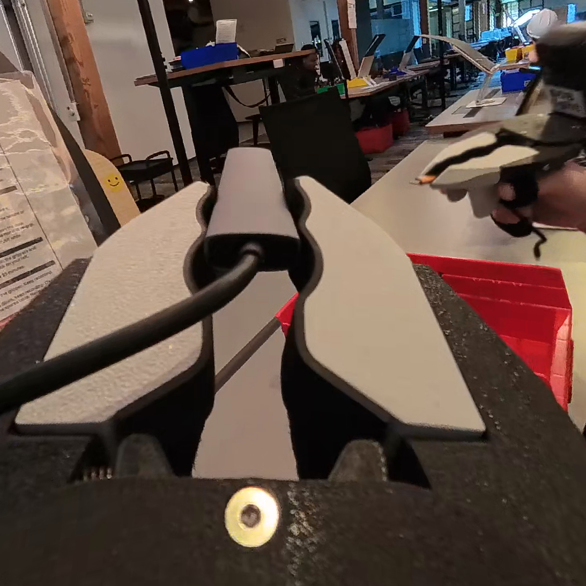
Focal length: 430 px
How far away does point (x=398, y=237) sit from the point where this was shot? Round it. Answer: 41 inches
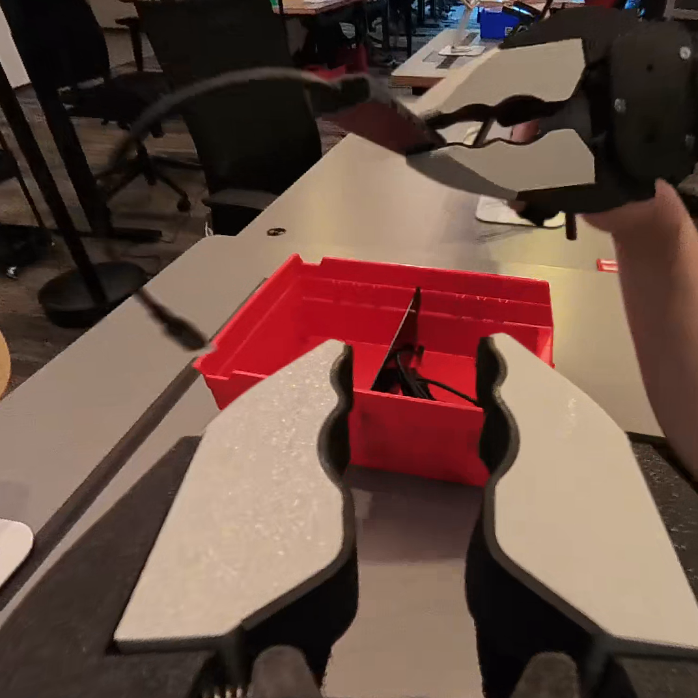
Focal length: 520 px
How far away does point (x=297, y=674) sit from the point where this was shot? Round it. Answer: 2 inches
